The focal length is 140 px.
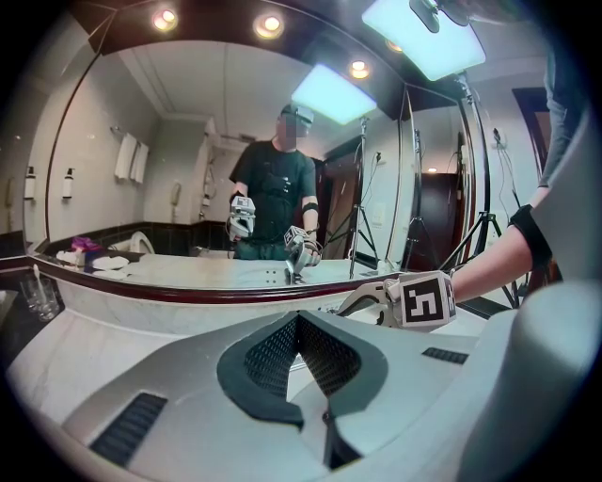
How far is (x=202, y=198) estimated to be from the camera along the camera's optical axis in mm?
1723

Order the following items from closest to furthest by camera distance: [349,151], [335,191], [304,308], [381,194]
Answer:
[304,308]
[381,194]
[349,151]
[335,191]

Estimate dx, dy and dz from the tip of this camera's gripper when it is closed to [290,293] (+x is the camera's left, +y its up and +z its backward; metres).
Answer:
(0.028, -0.077, -0.219)

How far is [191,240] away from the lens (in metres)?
1.457

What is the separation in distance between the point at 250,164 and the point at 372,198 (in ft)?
2.928

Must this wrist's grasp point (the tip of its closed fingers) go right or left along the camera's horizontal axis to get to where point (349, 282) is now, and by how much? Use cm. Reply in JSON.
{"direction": "right", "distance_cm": 15.0}

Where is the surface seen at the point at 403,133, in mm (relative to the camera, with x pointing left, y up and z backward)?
(-764, 778, -754)

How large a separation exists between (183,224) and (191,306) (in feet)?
5.061

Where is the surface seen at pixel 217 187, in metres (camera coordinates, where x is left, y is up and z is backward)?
(1.185, 0.756, -1.854)

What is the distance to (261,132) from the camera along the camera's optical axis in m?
1.603

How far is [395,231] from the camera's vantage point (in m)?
0.851

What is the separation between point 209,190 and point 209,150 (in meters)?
0.569

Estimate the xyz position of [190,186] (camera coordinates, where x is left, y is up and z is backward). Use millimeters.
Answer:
(1181, 573, -1281)

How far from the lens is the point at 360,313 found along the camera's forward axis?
458mm

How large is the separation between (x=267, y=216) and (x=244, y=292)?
2.036ft

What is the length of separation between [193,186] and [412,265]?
6.917 ft

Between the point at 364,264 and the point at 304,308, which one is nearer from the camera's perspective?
the point at 304,308

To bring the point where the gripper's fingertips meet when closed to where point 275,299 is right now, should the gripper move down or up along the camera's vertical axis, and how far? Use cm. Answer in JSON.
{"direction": "down", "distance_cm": 8.8}

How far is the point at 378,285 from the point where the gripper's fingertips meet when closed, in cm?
17.5

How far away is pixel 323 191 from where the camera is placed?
202.0 cm

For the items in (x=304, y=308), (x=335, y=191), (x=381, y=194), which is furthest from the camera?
(x=335, y=191)

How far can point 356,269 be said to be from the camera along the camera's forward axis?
3.040 feet

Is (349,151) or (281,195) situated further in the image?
(349,151)

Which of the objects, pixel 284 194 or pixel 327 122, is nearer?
pixel 284 194

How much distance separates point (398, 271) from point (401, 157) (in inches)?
31.86

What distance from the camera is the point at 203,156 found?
1.395 meters

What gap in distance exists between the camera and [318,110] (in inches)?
26.95
